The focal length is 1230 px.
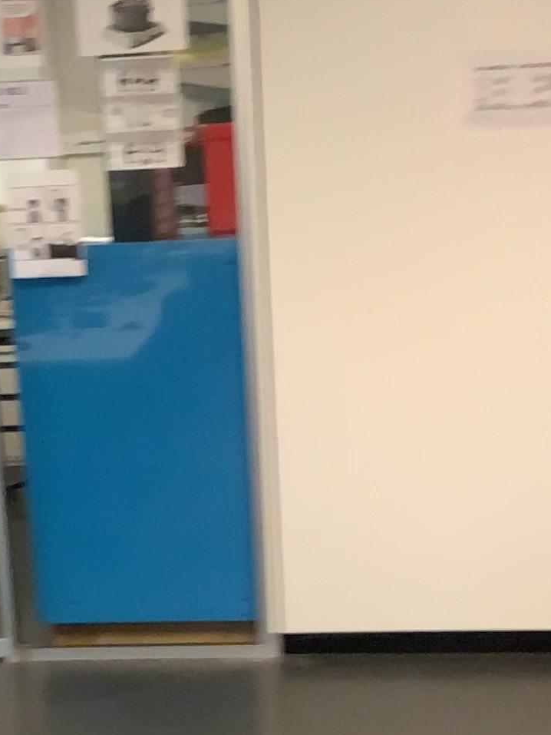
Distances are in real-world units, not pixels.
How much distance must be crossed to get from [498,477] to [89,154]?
4.84 ft

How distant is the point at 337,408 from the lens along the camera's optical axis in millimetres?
3532

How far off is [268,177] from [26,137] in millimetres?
685

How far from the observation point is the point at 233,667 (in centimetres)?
360

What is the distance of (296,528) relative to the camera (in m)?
3.60

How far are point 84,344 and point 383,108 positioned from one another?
1.07m

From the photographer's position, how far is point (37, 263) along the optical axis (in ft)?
11.6

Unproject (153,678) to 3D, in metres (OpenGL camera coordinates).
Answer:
(-0.36, -0.90, -3.53)

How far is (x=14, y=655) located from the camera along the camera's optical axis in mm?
3698

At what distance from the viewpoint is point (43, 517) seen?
12.0ft

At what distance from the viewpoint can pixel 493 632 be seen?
3665mm

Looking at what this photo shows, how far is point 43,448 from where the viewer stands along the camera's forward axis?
361 centimetres

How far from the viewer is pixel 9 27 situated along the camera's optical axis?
337cm

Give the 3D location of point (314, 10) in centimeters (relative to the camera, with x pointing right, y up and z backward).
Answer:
(10, 95, -334)

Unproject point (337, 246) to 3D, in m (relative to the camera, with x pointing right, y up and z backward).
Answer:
(0.17, 0.33, -3.45)
